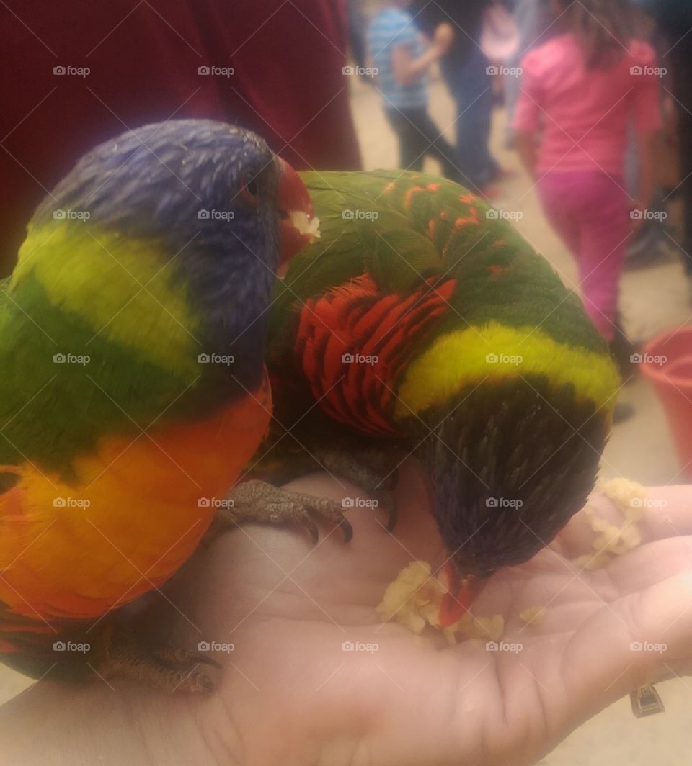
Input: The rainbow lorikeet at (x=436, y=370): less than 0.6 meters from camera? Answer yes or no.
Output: Yes.
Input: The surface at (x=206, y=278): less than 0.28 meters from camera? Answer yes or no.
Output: Yes.
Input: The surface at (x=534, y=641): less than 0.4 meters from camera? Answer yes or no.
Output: Yes.
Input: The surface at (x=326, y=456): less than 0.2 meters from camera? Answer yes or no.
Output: No.
